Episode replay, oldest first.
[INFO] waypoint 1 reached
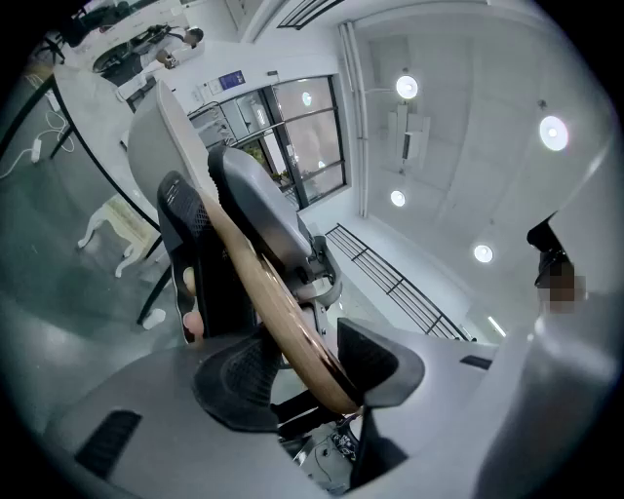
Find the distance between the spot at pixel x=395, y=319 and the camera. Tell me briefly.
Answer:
Roughly 270 cm from the viewpoint.
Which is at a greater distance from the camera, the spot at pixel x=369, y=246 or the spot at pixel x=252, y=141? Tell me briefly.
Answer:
Probably the spot at pixel x=369, y=246.
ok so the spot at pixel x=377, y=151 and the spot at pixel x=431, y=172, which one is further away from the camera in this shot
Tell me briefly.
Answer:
the spot at pixel x=377, y=151
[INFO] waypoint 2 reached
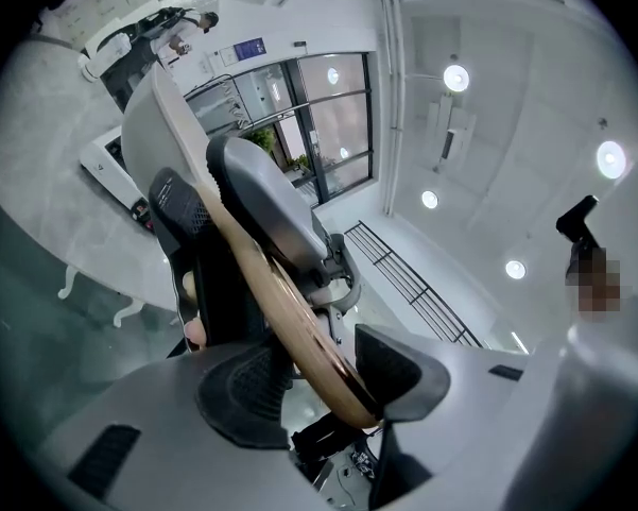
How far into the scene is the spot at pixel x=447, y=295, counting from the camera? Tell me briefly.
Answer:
Maybe 284 cm.
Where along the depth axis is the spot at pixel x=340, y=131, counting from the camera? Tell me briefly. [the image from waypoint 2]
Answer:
It's about 264 cm away.
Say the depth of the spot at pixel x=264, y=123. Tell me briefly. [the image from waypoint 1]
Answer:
228 cm or so.
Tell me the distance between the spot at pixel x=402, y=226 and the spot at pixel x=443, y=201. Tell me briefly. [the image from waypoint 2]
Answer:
~131 cm
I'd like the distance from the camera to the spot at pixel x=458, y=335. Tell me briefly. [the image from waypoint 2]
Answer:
Looks like 239 cm.
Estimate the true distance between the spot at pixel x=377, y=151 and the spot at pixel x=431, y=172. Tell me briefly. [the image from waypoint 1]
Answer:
Approximately 139 cm.
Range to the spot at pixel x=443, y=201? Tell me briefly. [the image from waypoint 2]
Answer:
It's 285 cm away.
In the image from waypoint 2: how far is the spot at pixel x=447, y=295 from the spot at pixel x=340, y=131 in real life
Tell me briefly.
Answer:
Roughly 409 cm.
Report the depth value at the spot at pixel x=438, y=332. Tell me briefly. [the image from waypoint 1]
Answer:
Looks like 222 cm.
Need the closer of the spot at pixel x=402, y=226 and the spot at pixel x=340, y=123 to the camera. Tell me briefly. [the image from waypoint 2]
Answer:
The spot at pixel x=340, y=123 is closer to the camera.
